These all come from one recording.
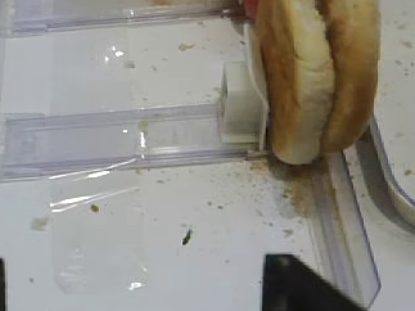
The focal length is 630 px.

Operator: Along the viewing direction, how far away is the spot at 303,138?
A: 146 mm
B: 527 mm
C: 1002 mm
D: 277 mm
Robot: D
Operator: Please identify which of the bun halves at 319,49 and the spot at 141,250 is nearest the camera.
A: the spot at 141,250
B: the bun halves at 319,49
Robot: B
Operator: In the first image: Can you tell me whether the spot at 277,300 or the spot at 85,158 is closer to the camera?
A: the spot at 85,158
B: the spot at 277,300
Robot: B
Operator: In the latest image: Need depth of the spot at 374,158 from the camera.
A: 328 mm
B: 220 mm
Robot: A
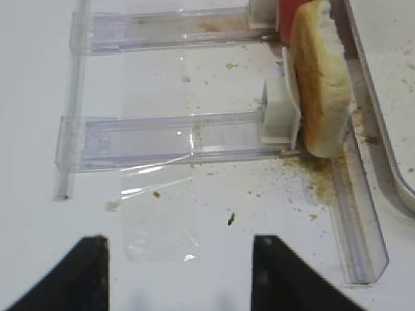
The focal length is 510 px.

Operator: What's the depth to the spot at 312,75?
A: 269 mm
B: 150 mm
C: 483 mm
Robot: A
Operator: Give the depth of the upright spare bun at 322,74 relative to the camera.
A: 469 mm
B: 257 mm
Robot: B
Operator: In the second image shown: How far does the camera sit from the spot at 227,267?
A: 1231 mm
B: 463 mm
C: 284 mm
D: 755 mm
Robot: C
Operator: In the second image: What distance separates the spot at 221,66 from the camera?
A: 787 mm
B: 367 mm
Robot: B
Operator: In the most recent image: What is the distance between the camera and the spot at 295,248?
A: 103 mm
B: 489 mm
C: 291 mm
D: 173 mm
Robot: C
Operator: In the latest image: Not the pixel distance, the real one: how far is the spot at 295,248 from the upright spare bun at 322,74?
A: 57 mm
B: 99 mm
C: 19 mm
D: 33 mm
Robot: B
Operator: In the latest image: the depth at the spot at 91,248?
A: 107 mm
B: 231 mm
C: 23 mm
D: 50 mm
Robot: A
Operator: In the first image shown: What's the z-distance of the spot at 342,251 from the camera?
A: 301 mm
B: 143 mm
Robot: A
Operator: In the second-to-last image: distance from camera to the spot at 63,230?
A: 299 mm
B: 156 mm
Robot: A
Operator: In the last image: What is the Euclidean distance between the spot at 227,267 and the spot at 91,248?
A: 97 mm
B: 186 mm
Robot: B
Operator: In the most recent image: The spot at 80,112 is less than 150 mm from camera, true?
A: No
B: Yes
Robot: A
